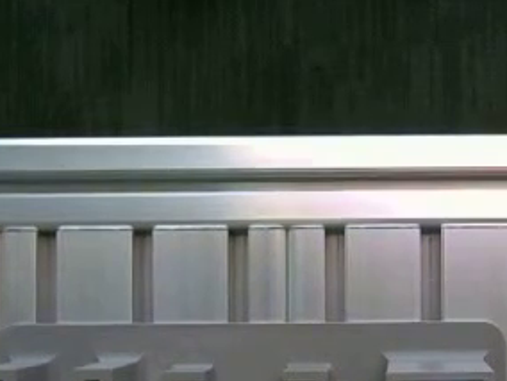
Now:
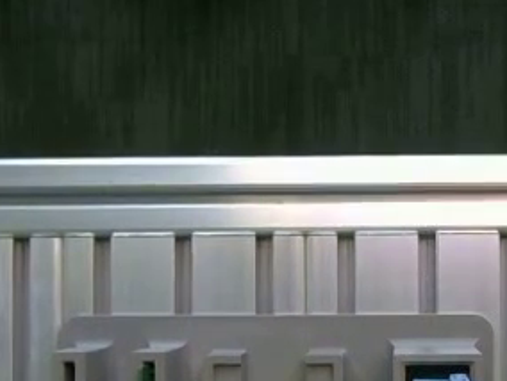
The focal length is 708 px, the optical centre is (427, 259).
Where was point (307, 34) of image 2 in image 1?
[303, 24]
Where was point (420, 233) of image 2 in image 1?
[422, 227]
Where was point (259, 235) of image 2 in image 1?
[232, 229]
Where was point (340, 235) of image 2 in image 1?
[327, 229]
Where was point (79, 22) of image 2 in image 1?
[64, 11]
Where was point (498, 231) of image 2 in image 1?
out of view
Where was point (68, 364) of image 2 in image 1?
out of view
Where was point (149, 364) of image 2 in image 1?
out of view
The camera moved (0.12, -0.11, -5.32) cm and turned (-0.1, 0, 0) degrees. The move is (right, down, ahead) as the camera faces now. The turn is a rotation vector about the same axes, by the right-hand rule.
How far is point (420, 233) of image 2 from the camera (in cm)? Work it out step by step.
In image 1: (422, 227)
Lens distortion: small
Without the rotation = (422, 227) rotated by (0.1, 0, 0) degrees = (422, 226)
Shift in y = 226 - 233 = -7 px, too small to triangulate
Depth ≈ 34.7 cm
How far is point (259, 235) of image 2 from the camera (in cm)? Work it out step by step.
In image 1: (232, 229)
Lens distortion: small
Without the rotation = (232, 229) rotated by (0.1, 0, 0) degrees = (232, 228)
Shift in x = 232 - 259 = -27 px
Pixels from centre = 232 - 427 = -195 px
Depth = (focal length × move right - pixels from centre × move ahead) / shift = (708 × 0.12 - (-195) × (-5.32)) / (-27) = (84.96 - 1037.4) / (-27) = -952.44 / (-27) = 35.3 cm
